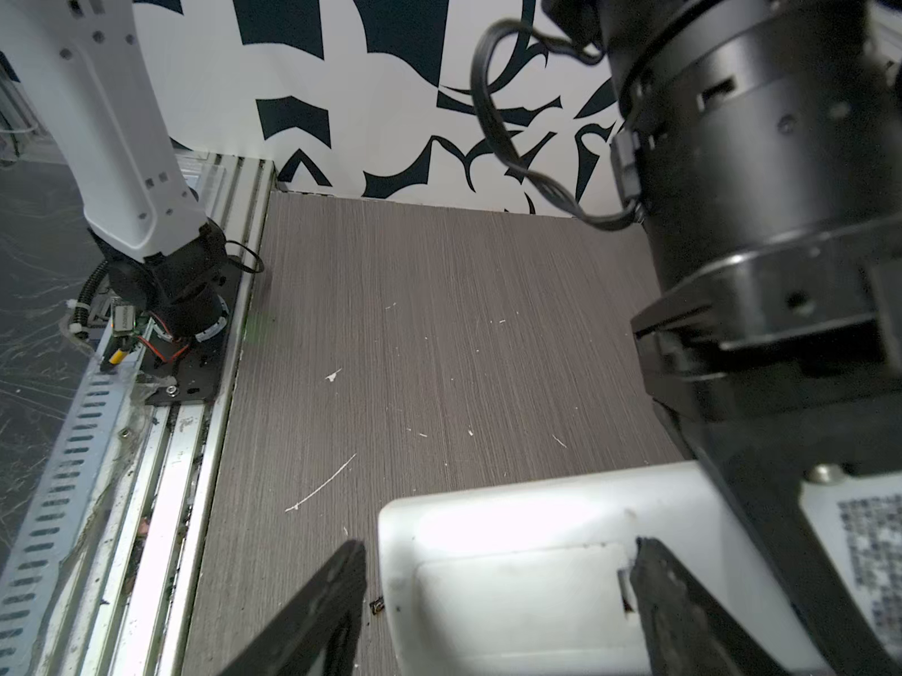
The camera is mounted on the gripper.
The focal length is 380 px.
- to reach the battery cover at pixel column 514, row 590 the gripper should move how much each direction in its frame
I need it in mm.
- Right 4 mm; down 13 mm; forward 1 mm
